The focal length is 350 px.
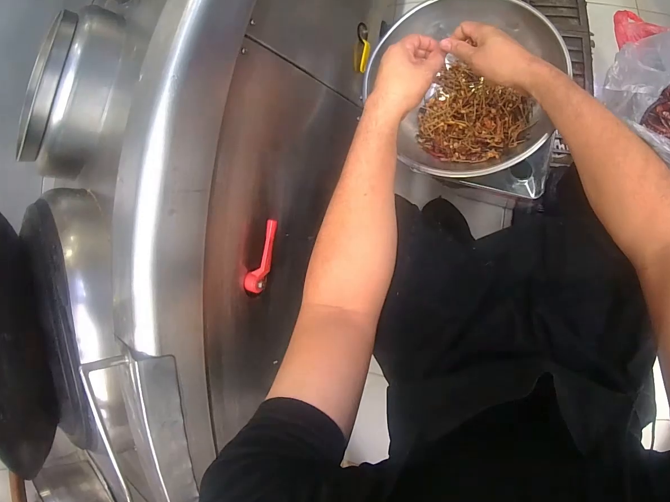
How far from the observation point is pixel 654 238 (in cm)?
20.8

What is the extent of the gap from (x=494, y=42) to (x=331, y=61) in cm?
30.2

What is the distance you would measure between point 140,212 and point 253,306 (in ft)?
0.655

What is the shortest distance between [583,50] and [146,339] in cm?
111.6

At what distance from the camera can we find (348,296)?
37.8cm

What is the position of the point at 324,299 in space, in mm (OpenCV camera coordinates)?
(-12, 53, 376)

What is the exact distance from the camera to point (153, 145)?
0.918ft

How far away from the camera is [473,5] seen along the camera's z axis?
43.1cm

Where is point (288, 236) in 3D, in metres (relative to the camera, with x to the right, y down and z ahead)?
(-0.065, -0.020, 0.480)

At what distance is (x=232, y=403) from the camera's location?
0.414 m

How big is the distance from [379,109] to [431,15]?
263 millimetres

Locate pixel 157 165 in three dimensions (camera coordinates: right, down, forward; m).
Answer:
(-0.167, -0.072, 0.282)

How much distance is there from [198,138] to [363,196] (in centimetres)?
19.2

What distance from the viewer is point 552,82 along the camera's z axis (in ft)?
0.937

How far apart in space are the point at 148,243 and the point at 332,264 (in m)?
0.196

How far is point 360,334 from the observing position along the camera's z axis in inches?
14.41

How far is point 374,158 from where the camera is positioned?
389mm

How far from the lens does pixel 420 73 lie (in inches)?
15.16
